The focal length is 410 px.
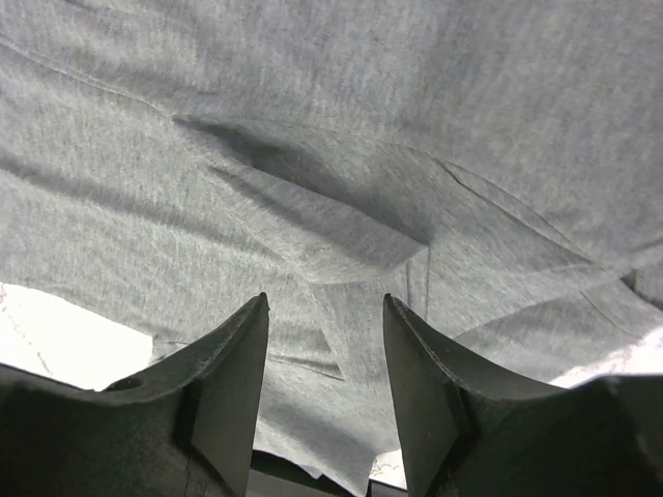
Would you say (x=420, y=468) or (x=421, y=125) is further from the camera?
(x=421, y=125)

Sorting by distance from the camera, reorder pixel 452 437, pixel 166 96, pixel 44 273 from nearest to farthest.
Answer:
1. pixel 452 437
2. pixel 166 96
3. pixel 44 273

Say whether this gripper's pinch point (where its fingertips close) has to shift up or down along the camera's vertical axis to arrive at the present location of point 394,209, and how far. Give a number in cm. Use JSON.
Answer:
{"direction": "up", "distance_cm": 3.9}

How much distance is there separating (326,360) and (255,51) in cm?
17.8

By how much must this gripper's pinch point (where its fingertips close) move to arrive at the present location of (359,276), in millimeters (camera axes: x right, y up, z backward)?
(17, 7, -52)

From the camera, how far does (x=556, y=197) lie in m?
0.176

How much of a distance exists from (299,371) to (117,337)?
0.126 m

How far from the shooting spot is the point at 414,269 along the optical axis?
0.207m

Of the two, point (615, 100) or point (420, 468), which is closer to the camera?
point (420, 468)

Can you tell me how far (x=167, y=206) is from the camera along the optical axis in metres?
0.209

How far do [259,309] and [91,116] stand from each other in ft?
0.435

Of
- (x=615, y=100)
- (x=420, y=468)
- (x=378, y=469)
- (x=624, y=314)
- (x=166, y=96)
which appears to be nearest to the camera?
(x=420, y=468)

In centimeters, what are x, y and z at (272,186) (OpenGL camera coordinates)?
(-2.6, 2.8, -18.4)

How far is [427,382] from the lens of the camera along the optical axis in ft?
0.272

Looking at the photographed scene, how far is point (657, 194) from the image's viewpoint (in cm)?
16.9

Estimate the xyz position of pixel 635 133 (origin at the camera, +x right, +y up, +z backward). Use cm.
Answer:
(12.0, 4.6, -15.7)

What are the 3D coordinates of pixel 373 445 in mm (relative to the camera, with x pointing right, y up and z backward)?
(32, -145, -298)

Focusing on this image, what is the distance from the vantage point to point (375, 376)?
25.5 cm

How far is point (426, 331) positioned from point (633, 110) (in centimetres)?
12.6

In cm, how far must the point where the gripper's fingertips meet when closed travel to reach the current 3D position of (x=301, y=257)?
5.2

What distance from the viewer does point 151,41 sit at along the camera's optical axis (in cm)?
16.4

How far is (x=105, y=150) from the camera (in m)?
0.196

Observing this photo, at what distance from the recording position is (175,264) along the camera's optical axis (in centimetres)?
22.9

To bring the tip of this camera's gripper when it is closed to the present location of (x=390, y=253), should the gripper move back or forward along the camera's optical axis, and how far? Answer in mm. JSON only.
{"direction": "forward", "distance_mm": 44}

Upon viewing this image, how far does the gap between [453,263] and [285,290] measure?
9.2cm

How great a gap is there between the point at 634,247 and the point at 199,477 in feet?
0.662

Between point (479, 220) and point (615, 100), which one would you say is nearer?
point (615, 100)
